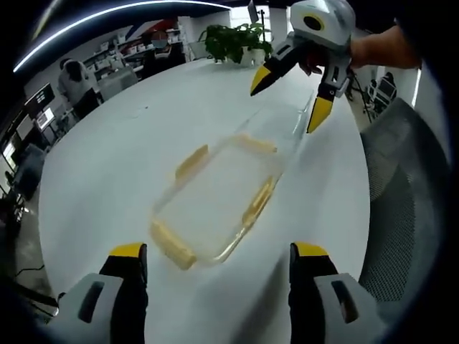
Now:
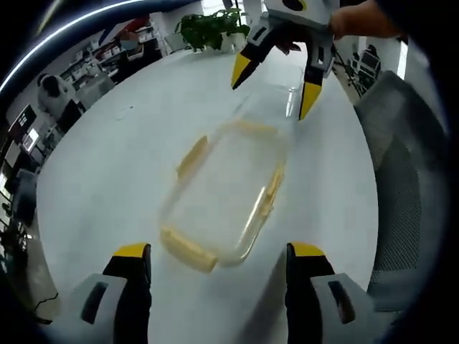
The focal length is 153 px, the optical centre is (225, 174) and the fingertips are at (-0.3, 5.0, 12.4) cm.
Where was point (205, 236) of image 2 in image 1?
[191, 235]
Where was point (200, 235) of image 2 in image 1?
[186, 233]
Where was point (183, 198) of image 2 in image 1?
[177, 199]
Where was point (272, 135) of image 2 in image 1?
[271, 152]
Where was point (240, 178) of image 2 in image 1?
[233, 189]
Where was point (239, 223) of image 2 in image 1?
[224, 227]
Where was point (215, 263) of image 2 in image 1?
[194, 261]
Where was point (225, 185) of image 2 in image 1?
[217, 192]
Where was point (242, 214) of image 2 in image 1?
[228, 220]
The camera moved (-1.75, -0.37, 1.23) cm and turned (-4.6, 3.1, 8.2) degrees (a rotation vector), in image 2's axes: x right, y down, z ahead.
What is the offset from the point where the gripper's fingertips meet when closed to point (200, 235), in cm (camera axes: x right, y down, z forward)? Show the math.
Same point in image 1: (186, 233)
Lens distortion: small
Corrected for the turn = (186, 233) rotated by (4.6, -3.1, -8.2) degrees = (186, 225)
Parallax in x = 186 − 200 = -14 px
Pixels from centre = 186 − 225 = -39 px
Depth = (focal length × move right − pixels from centre × move ahead) / parallax = (153 × (-1.75) − (-39) × 1.23) / (-14) = (-267.75 − (-47.97)) / (-14) = -219.78 / (-14) = 15.7 cm
Right of the camera ≈ -2.7 cm
Down from the camera ≈ 6.8 cm
Offset = (right, down, depth) − fingertips = (-2.7, 6.8, 15.7) − (-0.3, 5.0, 12.4) = (-2.4, 1.8, 3.3) cm
Is that point where the fingertips would close? no
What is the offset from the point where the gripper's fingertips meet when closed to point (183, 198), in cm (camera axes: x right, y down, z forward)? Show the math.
Same point in image 1: (177, 199)
Lens distortion: small
Corrected for the turn = (177, 199) rotated by (4.6, -3.1, -8.2) degrees = (172, 194)
Parallax in x = 172 − 183 = -11 px
Pixels from centre = 172 − 225 = -53 px
Depth = (focal length × move right − pixels from centre × move ahead) / parallax = (153 × (-1.75) − (-53) × 1.23) / (-11) = (-267.75 − (-65.19)) / (-11) = -202.56 / (-11) = 18.4 cm
Right of the camera ≈ -5.2 cm
Down from the camera ≈ 3.0 cm
Offset = (right, down, depth) − fingertips = (-5.2, 3.0, 18.4) − (-0.3, 5.0, 12.4) = (-4.9, -2.0, 6.0) cm
Is that point where the fingertips would close? no
